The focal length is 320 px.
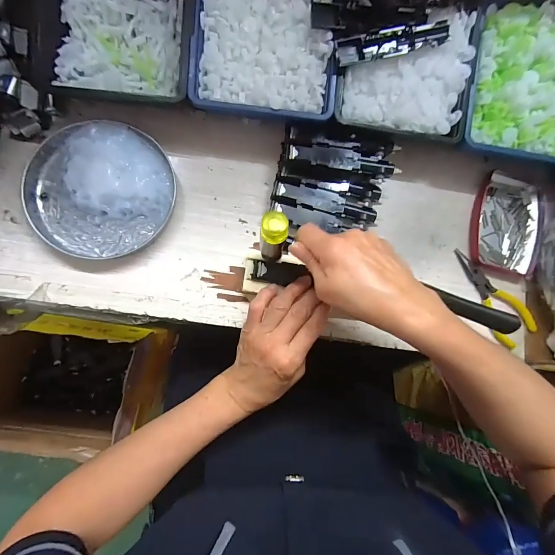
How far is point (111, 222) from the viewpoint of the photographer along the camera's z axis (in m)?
0.337

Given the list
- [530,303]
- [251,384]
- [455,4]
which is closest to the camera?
[251,384]

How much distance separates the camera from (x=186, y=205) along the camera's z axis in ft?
1.147

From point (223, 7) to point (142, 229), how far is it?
0.763ft

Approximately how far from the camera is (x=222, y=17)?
0.307 meters

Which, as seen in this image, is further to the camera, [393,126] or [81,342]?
[81,342]

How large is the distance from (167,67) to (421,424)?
784 mm

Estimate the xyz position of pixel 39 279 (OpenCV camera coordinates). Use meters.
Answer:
(-0.244, 0.002, 0.324)

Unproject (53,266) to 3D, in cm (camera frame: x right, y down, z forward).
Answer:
(-23.2, -1.1, 32.7)

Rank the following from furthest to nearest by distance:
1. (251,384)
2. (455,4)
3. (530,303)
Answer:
(530,303) → (455,4) → (251,384)

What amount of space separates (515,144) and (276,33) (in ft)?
0.925

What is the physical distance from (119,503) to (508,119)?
537 millimetres

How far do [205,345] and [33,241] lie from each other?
25.9 cm

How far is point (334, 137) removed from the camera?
0.339 meters

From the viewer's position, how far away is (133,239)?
1.113ft

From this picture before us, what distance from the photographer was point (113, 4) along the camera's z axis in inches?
12.75

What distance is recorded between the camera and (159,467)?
0.281 meters

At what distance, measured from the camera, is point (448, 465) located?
632mm

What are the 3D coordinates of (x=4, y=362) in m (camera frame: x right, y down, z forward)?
(-0.577, 0.181, 0.669)

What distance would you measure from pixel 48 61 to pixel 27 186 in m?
0.122

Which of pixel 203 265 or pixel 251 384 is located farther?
pixel 203 265

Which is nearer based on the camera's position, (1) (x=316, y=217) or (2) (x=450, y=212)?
(1) (x=316, y=217)

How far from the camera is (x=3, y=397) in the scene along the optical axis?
685 mm
